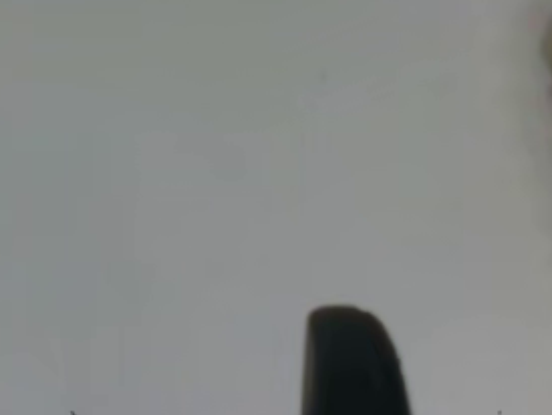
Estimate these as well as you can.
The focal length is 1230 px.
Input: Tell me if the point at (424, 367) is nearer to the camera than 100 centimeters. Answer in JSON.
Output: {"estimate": true}
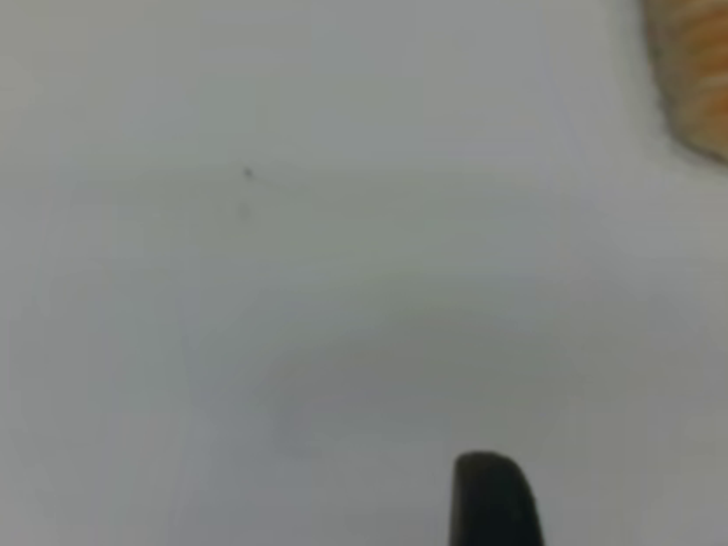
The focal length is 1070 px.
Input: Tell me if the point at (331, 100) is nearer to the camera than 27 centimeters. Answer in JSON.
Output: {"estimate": false}
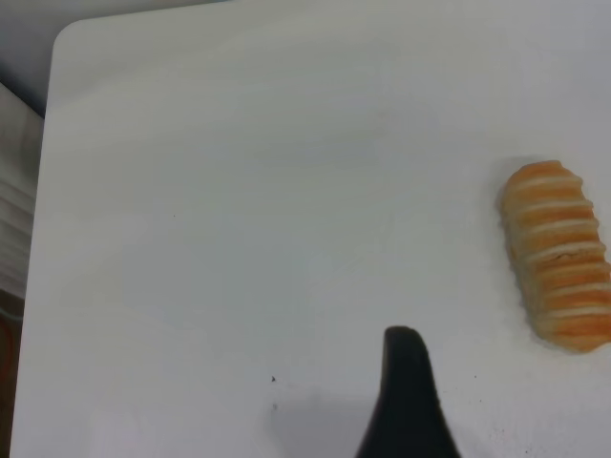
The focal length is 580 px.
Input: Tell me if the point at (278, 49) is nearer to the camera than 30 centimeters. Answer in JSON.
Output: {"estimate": false}
